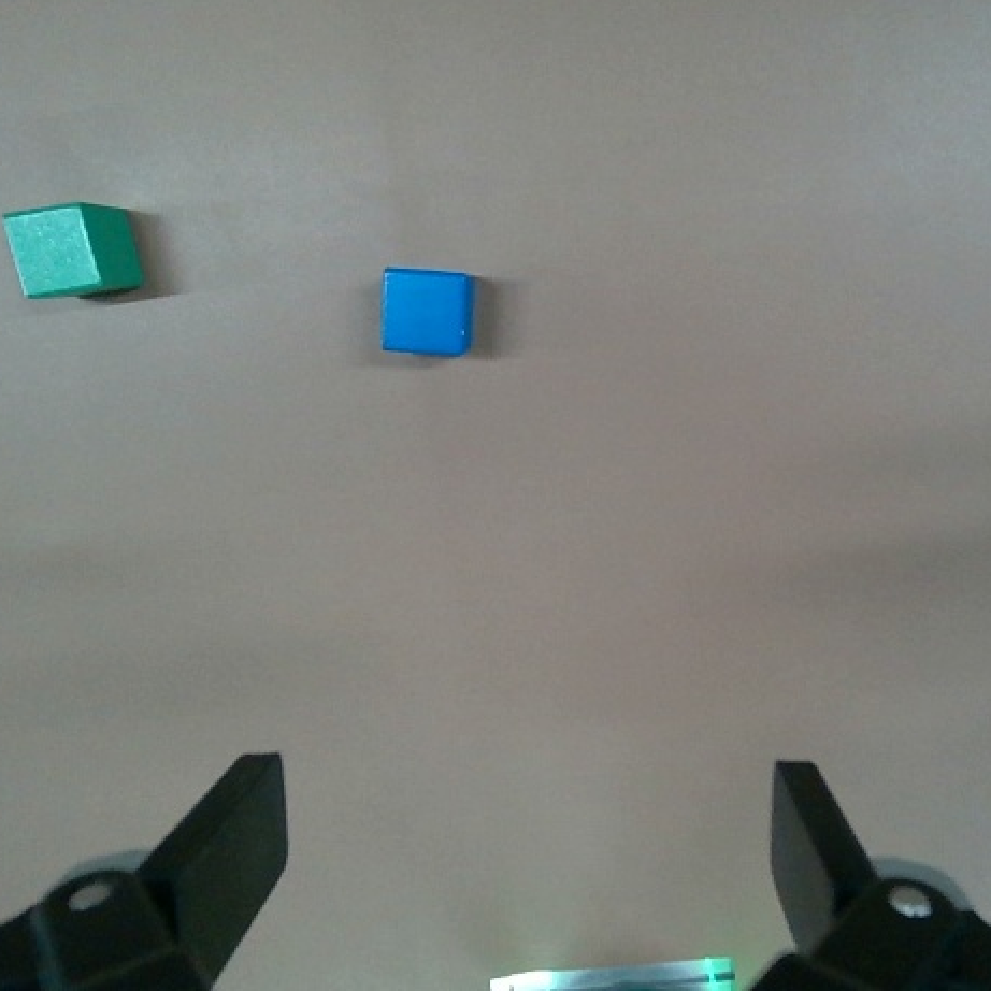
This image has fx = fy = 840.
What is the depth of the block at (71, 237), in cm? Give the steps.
Actual size ≈ 5.1 cm
Edges: (66, 205), (80, 294)
Apparent size = √((80 − 66)² + (294 − 205)²) = 90 px
Distance = focal length × actual size / apparent size = 840 × 5.1 / 90 = 47.6 cm
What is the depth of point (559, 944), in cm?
64.6
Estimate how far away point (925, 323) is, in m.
0.548
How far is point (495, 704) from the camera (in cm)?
60.4
